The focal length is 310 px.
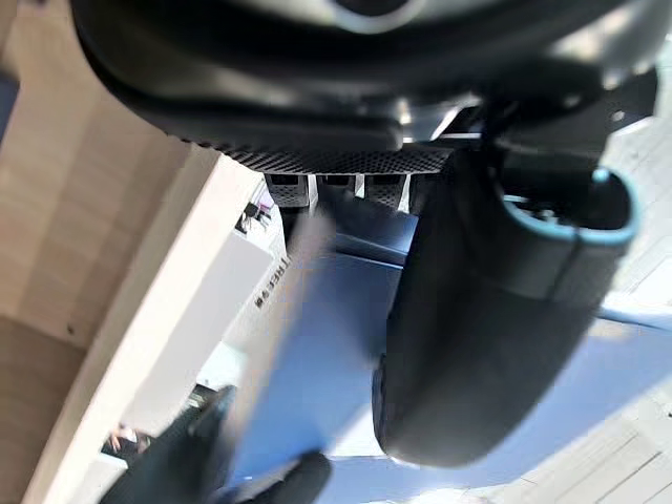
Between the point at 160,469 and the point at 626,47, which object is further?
the point at 160,469

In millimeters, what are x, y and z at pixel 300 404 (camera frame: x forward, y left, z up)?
(129, 21, -56)

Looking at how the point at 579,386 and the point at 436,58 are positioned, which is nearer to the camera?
the point at 436,58

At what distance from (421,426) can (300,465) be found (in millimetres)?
109

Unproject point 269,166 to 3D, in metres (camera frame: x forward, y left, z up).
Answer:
(0.074, 0.019, 0.024)

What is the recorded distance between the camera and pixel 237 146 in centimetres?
6.3

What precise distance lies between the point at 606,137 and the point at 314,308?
0.079m

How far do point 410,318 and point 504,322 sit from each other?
0.020 metres

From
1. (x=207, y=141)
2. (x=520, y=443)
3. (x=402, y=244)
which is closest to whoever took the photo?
(x=207, y=141)

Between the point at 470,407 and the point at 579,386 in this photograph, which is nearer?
the point at 470,407

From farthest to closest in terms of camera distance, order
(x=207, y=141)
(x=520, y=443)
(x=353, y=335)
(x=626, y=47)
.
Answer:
(x=520, y=443), (x=353, y=335), (x=207, y=141), (x=626, y=47)

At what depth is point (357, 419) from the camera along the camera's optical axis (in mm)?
144

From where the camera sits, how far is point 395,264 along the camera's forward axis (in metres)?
0.086

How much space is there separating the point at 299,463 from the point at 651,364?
207 millimetres

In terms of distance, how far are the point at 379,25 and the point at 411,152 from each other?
30 mm

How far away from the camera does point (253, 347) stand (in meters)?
0.126

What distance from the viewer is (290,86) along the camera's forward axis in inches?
1.94

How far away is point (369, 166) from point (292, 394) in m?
0.093

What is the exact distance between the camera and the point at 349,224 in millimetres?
87

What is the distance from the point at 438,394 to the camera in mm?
66

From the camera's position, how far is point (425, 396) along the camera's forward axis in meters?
0.067

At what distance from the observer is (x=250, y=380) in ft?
0.417

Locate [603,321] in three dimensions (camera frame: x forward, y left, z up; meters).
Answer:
(0.150, -0.119, -0.026)
